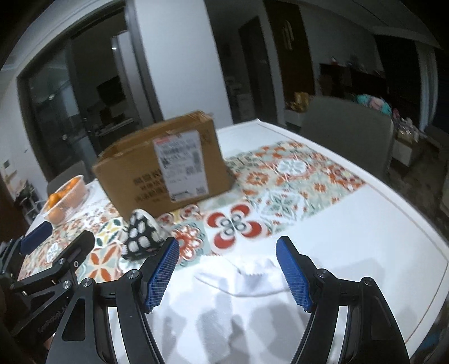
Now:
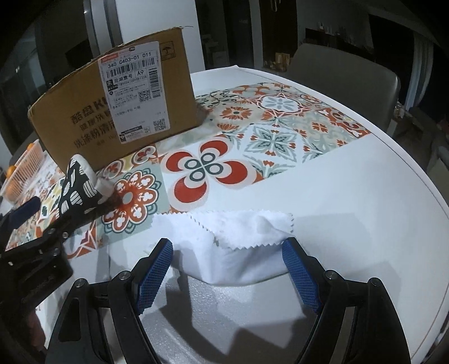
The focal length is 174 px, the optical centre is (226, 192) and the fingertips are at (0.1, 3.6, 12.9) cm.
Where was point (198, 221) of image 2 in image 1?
[229, 260]
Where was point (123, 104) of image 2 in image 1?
[174, 176]
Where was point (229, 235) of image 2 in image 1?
[247, 268]
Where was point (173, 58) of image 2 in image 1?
[209, 143]
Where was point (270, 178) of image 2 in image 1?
[276, 233]
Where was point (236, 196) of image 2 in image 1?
[253, 245]
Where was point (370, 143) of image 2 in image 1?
[362, 195]
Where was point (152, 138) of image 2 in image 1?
[195, 199]
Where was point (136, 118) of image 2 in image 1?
[183, 185]
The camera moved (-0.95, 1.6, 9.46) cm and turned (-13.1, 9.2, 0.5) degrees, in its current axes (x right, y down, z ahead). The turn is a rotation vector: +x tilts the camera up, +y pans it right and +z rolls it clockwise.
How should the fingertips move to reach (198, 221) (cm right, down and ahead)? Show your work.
Match in image 1: (229, 260)
Lens distortion: small
Corrected for the turn = (229, 260) rotated by (13.1, -9.2, -0.5) degrees = (202, 218)
Disparity in x = 202 - 198 = 4 px, too small to triangulate
Depth by eye ≈ 13.4 cm
Right of the camera = (x - centre x) · depth / focal length = (198 - 226) · 13.4 / 174 = -2.2 cm
Down from the camera = (y - centre y) · depth / focal length = (221 - 192) · 13.4 / 174 = 2.2 cm
Offset = (right, down, depth) - fingertips = (-2.2, 2.2, 13.4) - (0.1, 3.6, 12.9) = (-2.3, -1.4, 0.5) cm
Between the fingers? maybe
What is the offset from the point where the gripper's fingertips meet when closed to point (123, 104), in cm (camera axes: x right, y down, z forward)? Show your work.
Match in image 1: (174, 176)
Lens distortion: too large to triangulate
Depth by eye ≈ 16.3 cm
Right of the camera ≈ -12.7 cm
Down from the camera ≈ -10.8 cm
Offset = (right, down, depth) - fingertips = (-12.7, -10.8, 16.3) - (0.1, 3.6, 12.9) = (-12.8, -14.4, 3.4) cm
Between the fingers? no
